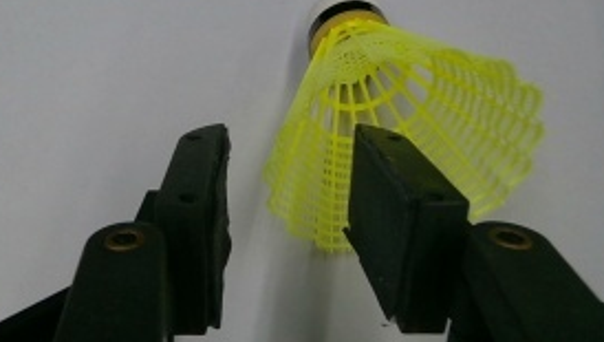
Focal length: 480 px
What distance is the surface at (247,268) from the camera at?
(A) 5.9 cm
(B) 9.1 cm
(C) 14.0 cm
C
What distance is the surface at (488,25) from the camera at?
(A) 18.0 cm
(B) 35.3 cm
A
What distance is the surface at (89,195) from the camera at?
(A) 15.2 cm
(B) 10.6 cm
A
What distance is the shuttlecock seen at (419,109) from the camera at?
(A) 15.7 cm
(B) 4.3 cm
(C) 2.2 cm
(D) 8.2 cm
A
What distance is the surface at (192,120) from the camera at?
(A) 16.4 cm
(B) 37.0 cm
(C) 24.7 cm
A
